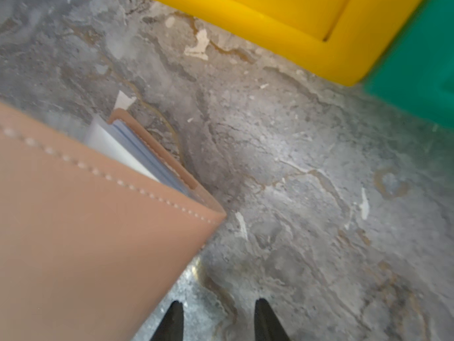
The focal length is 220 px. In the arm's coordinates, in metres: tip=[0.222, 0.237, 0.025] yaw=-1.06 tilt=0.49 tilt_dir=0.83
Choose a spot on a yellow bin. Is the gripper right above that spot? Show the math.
Yellow bin: at (332, 31)
Spot straight below the gripper: (226, 295)
Offset right in the image ≈ 0.037 m
Offset up in the image ≈ 0.094 m
Image right, in the arm's axes = (cos(yaw), sin(yaw)) = (cos(-1.06), sin(-1.06)) = (0.489, -0.872)
Image up, in the arm's axes = (-sin(yaw), cos(yaw)) = (0.872, 0.489)
Move = offset right × image right + offset up × image up = 0.037 × (0.489, -0.872) + 0.094 × (0.872, 0.489) = (0.100, 0.014) m
New position = tip + move = (0.222, 0.237) + (0.100, 0.014) = (0.322, 0.251) m
Length of the move = √(0.100² + 0.014²) = 0.101 m
Lined up (within 0.02 m)? 0.101 ≥ 0.02, so no
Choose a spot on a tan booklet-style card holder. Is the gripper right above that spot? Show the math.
Tan booklet-style card holder: at (57, 242)
Spot straight below the gripper: (226, 295)
Offset right in the image ≈ -0.029 m
Offset up in the image ≈ 0.039 m
Image right, in the arm's axes = (cos(yaw), sin(yaw)) = (cos(-1.06), sin(-1.06)) = (0.489, -0.872)
Image up, in the arm's axes = (-sin(yaw), cos(yaw)) = (0.872, 0.489)
Move = offset right × image right + offset up × image up = -0.029 × (0.489, -0.872) + 0.039 × (0.872, 0.489) = (0.020, 0.044) m
New position = tip + move = (0.222, 0.237) + (0.020, 0.044) = (0.242, 0.281) m
Length of the move = √(0.020² + 0.044²) = 0.048 m
Lined up (within 0.02 m)? 0.048 ≥ 0.02, so no
